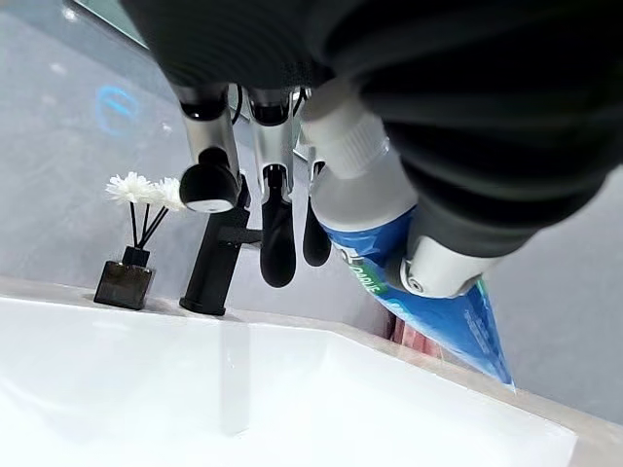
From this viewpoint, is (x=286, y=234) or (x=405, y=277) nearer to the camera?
(x=405, y=277)

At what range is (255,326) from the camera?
411 mm

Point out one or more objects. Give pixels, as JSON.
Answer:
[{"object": "tube", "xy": [391, 244]}]

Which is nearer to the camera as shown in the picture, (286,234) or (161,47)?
(161,47)

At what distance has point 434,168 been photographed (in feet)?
0.211

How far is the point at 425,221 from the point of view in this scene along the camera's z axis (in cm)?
8.1

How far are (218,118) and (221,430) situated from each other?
37.7cm

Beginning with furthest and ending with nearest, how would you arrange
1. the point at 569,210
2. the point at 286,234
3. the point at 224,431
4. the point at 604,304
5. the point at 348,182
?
1. the point at 604,304
2. the point at 224,431
3. the point at 286,234
4. the point at 348,182
5. the point at 569,210

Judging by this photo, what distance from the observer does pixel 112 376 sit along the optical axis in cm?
27.7

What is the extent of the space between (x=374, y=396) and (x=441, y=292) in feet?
1.320

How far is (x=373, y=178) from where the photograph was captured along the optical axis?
0.090m

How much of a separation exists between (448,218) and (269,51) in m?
0.054

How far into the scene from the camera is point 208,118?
0.112 m

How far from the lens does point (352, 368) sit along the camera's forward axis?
1.616 feet

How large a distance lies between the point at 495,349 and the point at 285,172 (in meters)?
0.126

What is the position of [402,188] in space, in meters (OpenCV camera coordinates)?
(0.025, -0.019, 0.089)

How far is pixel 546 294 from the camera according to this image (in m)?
0.853

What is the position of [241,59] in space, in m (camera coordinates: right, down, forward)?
(-0.016, -0.041, 0.065)
